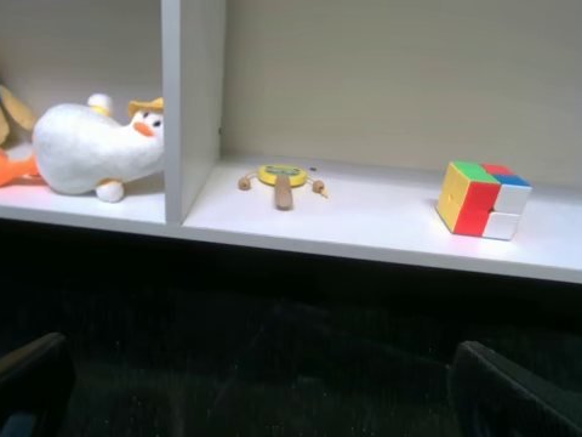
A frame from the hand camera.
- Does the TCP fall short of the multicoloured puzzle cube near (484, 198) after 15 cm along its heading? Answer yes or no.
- Yes.
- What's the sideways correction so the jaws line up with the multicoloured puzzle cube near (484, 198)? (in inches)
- 7 in to the right.
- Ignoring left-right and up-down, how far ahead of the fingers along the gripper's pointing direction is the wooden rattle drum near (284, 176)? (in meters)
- 0.30 m.
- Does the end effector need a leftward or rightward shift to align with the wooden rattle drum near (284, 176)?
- Right.
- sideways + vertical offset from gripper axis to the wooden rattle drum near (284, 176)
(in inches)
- 1 in to the right; 3 in down.
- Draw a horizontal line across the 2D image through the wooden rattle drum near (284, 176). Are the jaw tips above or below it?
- Below.
